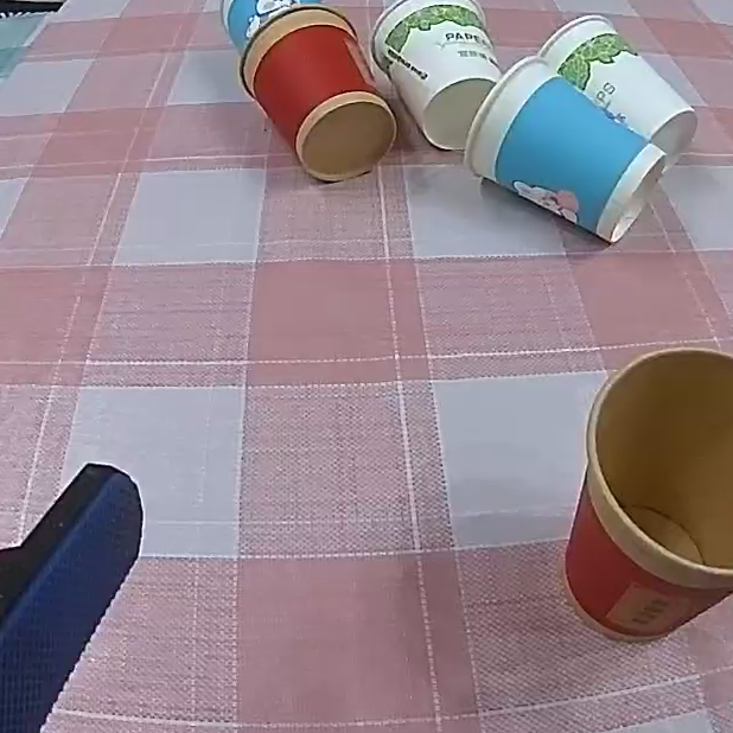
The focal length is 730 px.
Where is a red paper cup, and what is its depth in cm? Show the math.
Pixel: (306, 76)
Edges: (270, 119), (365, 73)
Span in the image = sqrt((365 - 270)^2 + (119 - 73)^2) = 106 px
Actual span: about 5.7 cm
Depth = focal length * actual span / span in the image = 730 * 5.7 / 106 = 39.3 cm
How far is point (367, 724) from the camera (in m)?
0.195
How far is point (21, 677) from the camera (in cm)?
6.9
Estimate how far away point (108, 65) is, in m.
0.476
